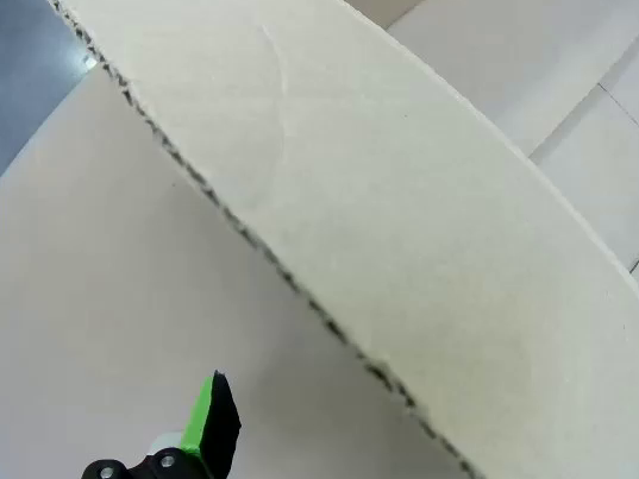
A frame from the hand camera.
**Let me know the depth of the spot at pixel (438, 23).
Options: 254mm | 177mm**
254mm

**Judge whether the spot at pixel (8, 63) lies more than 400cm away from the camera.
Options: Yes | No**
No

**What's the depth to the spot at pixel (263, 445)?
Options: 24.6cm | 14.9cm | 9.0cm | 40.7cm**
24.6cm

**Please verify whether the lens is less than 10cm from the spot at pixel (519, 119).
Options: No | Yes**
No

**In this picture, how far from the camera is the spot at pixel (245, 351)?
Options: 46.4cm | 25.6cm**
25.6cm

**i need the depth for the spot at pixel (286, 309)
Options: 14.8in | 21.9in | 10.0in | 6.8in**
10.0in

